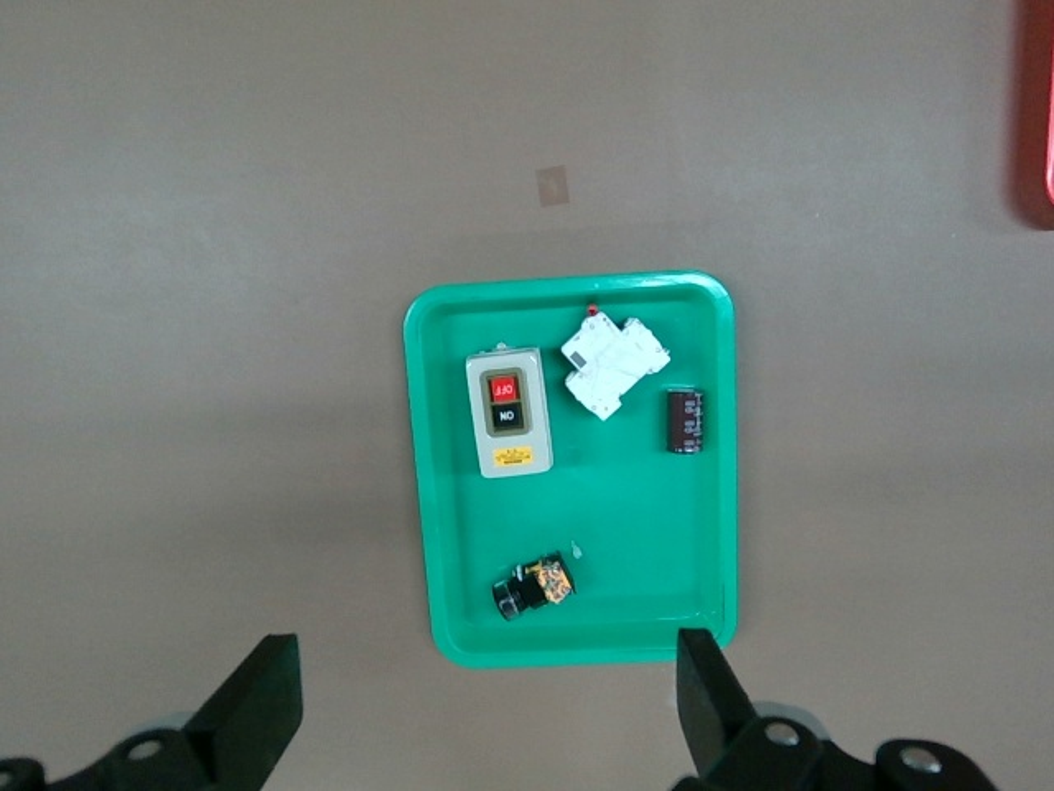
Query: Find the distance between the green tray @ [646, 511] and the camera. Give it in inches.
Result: 22.0 in or so.
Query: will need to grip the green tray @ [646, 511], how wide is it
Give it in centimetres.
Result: That'd be about 26.2 cm.
